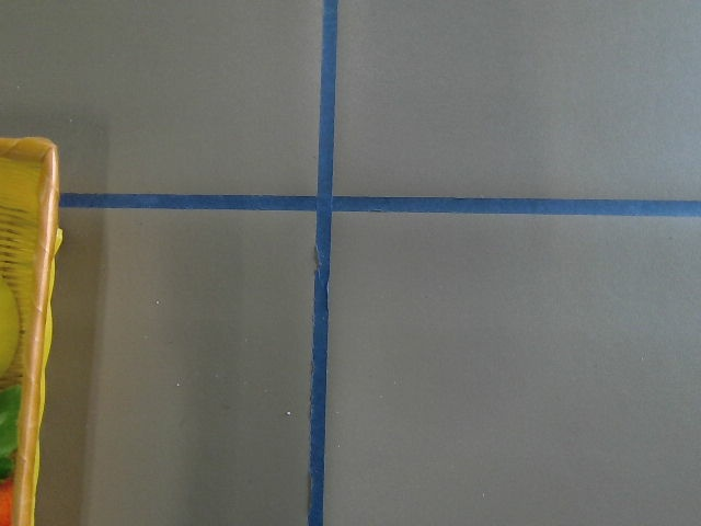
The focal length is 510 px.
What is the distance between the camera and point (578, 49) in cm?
33.5

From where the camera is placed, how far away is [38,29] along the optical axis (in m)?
0.358

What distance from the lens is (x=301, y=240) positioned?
341 mm

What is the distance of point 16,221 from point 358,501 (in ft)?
0.968

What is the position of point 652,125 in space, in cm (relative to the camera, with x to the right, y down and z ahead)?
(19.6, -8.9, 33.0)

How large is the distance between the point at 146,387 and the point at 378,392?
15.6 cm

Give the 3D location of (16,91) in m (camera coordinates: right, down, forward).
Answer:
(-0.237, -0.120, 0.357)

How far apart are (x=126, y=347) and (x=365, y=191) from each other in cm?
19.3

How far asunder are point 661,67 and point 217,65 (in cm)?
29.6

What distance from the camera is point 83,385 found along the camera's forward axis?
1.121ft

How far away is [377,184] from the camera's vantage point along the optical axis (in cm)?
34.0

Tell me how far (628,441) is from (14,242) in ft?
1.395

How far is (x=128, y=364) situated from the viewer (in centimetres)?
34.2

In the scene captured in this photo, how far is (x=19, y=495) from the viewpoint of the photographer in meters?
0.280

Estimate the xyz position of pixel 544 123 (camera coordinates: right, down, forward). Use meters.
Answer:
(0.127, -0.091, 0.334)

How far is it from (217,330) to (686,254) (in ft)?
1.020

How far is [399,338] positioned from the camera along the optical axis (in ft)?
1.099

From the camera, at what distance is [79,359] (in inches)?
13.48
